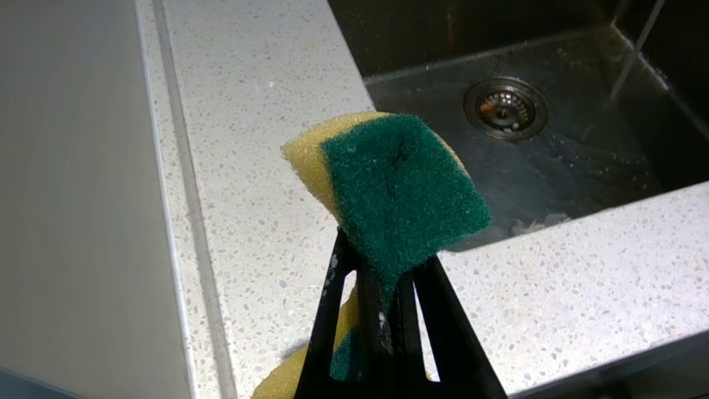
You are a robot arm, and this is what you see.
A gripper closing on the drain strainer at (506, 108) needs an opening of about 11.5 centimetres.
From the lens, the drain strainer at (506, 108) is about 66.9 centimetres away.
